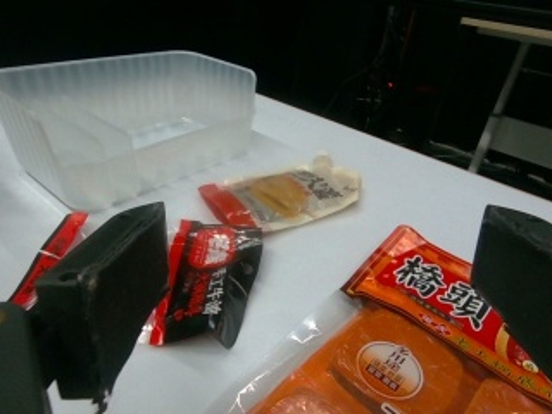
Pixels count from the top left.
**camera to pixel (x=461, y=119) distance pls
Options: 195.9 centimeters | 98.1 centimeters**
195.9 centimeters

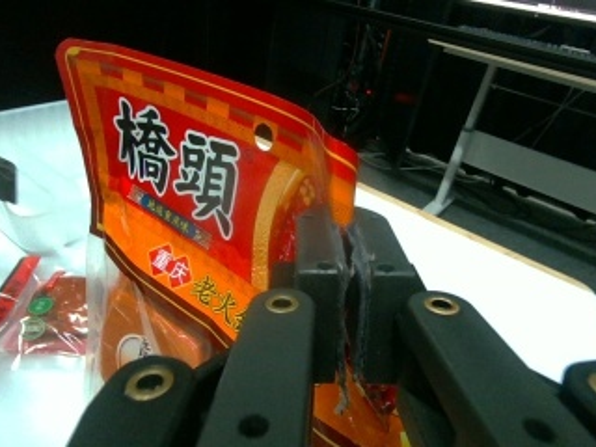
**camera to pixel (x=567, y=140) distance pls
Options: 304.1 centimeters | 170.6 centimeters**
170.6 centimeters

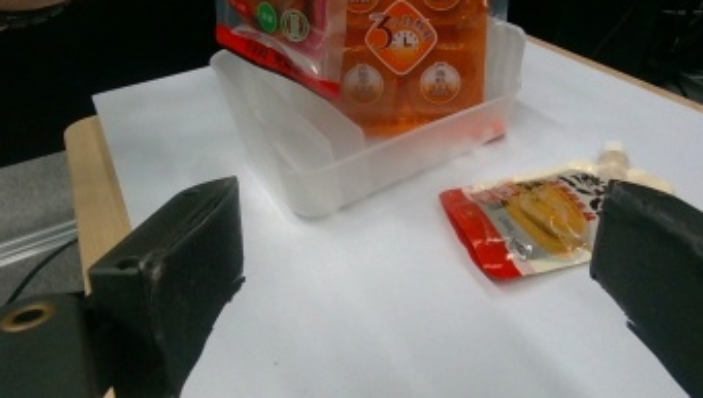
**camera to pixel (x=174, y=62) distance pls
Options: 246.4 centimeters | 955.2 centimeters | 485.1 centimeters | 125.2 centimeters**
125.2 centimeters

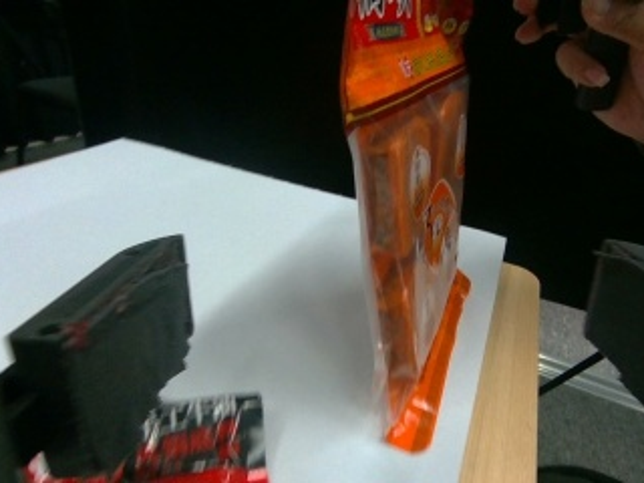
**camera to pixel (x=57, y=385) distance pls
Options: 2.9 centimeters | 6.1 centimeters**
6.1 centimeters

